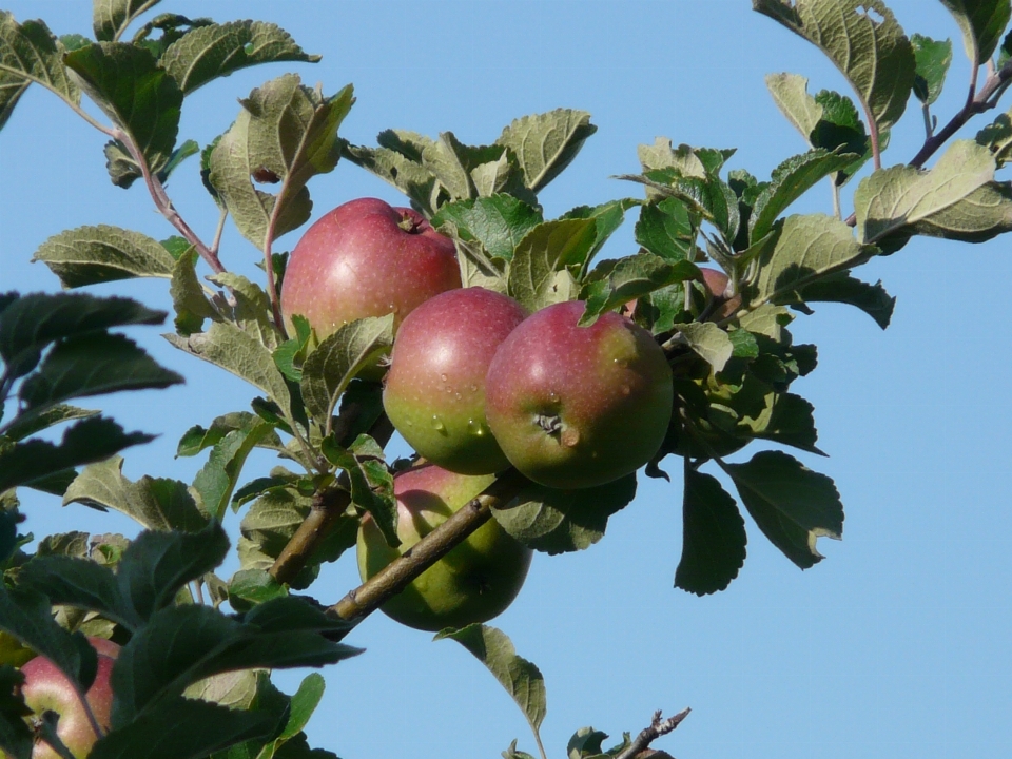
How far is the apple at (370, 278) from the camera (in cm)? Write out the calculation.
Edge pixels: (282, 281), (461, 280)
Actual size ≈ 7.2 cm
Apparent size = sqrt((461 - 282)^2 + (281 - 280)^2) = 179 px
Focal length ≈ 7940 px
Depth = focal length * actual size / apparent size = 7940 * 7.2 / 179 = 319.4 cm
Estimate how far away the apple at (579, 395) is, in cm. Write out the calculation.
Edge pixels: (576, 300), (576, 490)
Actual size ≈ 7.4 cm
Apparent size = 490 - 300 = 190 px
Depth = focal length * actual size / apparent size = 7940 * 7.4 / 190 = 309.2 cm
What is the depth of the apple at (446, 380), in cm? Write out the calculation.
Edge pixels: (458, 288), (458, 474)
Actual size ≈ 7.3 cm
Apparent size = 474 - 288 = 186 px
Depth = focal length * actual size / apparent size = 7940 * 7.3 / 186 = 311.6 cm
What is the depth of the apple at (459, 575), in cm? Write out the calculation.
Edge pixels: (357, 551), (532, 551)
Actual size ≈ 7.1 cm
Apparent size = 532 - 357 = 175 px
Depth = focal length * actual size / apparent size = 7940 * 7.1 / 175 = 322.1 cm
